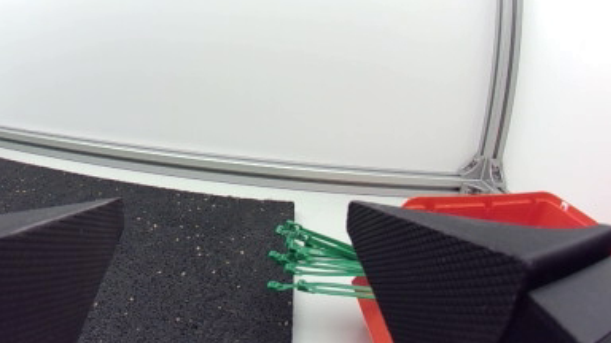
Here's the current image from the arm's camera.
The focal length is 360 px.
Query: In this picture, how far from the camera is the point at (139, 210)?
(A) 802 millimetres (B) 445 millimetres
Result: B
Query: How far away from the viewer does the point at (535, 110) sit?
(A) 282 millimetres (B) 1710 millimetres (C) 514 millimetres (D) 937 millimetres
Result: C
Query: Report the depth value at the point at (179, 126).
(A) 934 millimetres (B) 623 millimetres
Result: B
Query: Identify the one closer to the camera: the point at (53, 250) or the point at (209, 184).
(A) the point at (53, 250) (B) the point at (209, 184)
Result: A
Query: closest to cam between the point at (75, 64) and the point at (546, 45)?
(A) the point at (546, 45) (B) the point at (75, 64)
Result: A
